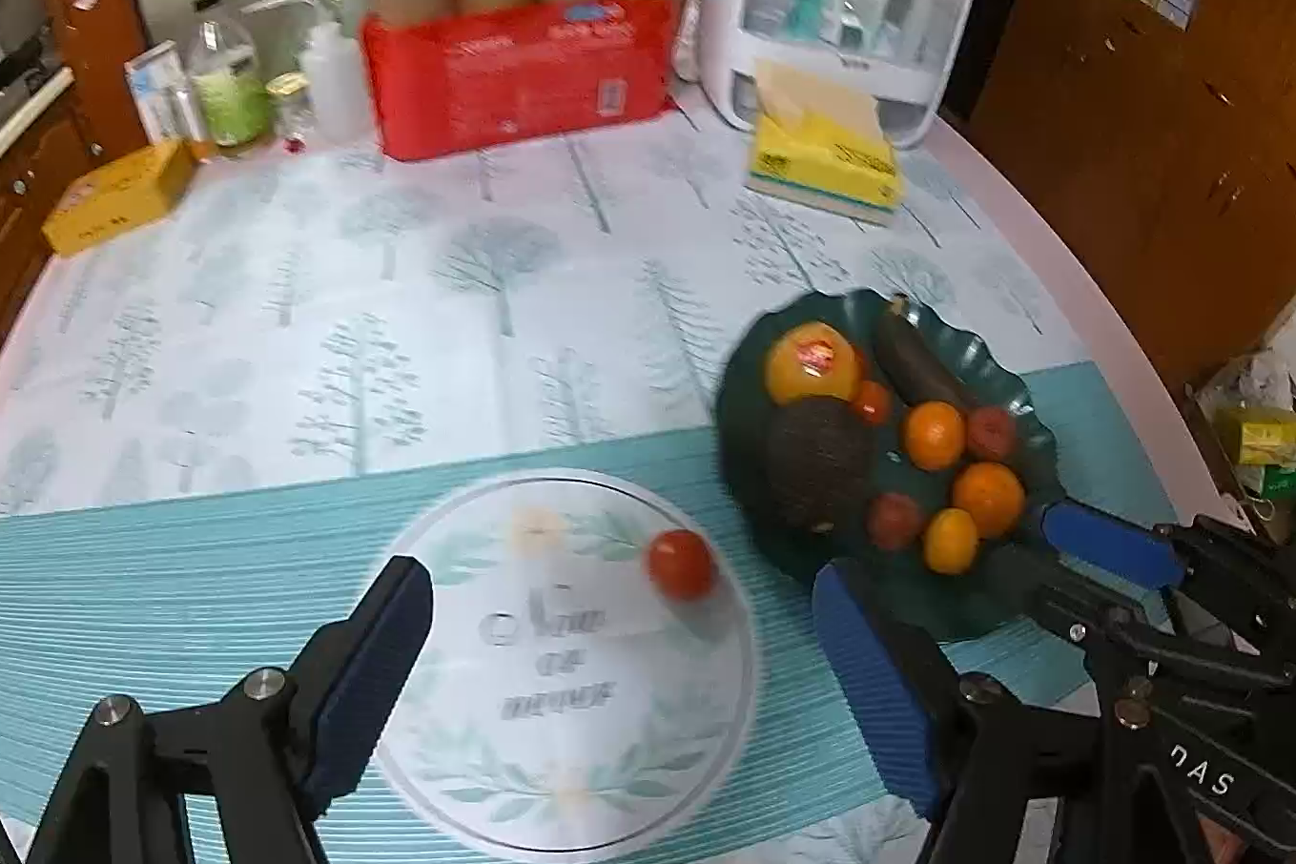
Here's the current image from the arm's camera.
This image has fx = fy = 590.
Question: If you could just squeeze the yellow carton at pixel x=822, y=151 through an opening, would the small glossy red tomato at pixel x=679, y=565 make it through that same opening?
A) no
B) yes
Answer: B) yes

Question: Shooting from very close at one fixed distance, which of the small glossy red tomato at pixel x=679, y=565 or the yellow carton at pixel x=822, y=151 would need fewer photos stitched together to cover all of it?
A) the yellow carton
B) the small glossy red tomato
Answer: B) the small glossy red tomato

